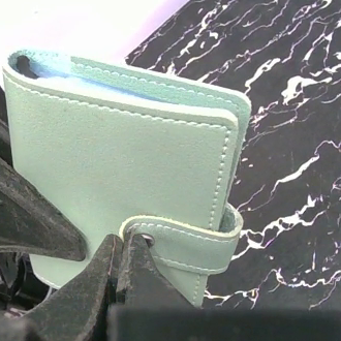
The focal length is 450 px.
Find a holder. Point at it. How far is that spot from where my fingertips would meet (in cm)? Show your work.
Where the fingertips would meet: at (122, 243), depth ≈ 14.9 cm
Holder: at (121, 155), depth ≈ 13.8 cm
Forward = object depth - fingertip depth = 13.8 - 14.9 = -1.1 cm
Right of the fingertips ≈ 0.0 cm
Down from the fingertips ≈ -2.8 cm
Distance = √(forward² + right² + down²) = √((-1.1)² + 0.0² + (-2.8)²) = 3.0 cm
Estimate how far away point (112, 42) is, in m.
0.726
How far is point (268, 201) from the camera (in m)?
0.480
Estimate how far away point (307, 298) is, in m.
0.418
